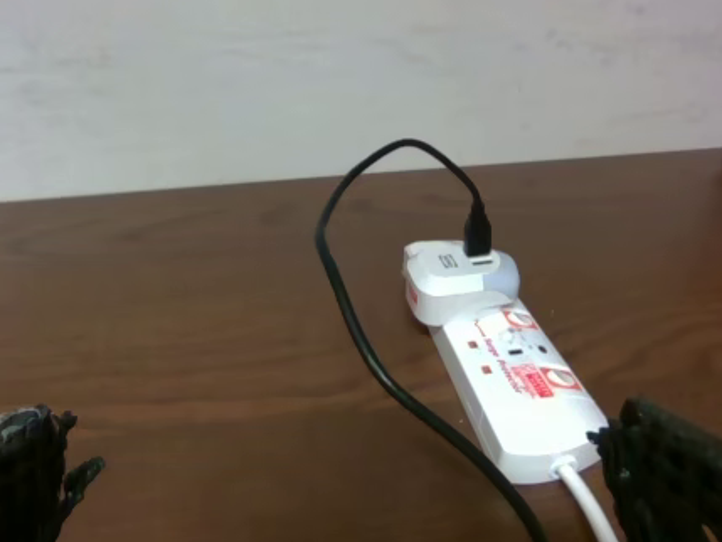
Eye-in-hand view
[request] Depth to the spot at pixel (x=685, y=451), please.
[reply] About 7.6 cm.
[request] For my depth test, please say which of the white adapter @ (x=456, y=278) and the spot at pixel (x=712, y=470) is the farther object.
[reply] The white adapter @ (x=456, y=278).
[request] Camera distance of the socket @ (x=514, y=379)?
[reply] About 30.3 cm.
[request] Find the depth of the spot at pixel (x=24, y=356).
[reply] About 36.4 cm.
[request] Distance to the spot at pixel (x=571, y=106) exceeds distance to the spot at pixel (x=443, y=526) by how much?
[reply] About 36.8 cm.
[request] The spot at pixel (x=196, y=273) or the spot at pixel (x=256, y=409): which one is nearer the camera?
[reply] The spot at pixel (x=256, y=409).
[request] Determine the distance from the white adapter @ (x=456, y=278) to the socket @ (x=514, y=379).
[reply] About 7.2 cm.
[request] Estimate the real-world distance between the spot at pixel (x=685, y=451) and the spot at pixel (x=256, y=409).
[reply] About 27.3 cm.
